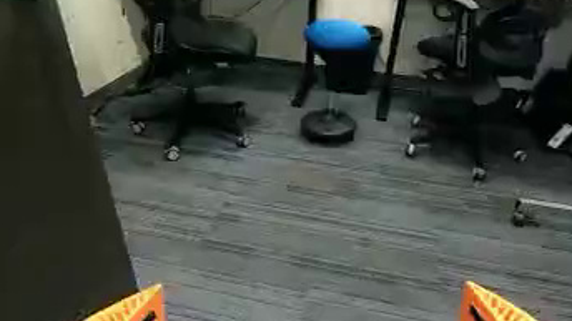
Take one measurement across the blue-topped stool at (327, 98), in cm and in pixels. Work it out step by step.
Real span ≈ 61.7 cm
Edges: (316, 142), (347, 19)
Span in the image = sqrt((347 - 316)^2 + (142 - 19)^2) = 127 px
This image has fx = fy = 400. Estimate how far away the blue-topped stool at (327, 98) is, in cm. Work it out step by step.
Distance from the camera = focal length * real span / span in the image = 400 * 61.7 / 127 = 194.3 cm
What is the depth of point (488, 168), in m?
2.072
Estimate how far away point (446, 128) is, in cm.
233.1
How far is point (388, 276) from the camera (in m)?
1.431
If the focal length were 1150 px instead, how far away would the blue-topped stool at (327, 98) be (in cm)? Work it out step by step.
Distance from the camera = focal length * real span / span in the image = 1150 * 61.7 / 127 = 558.7 cm
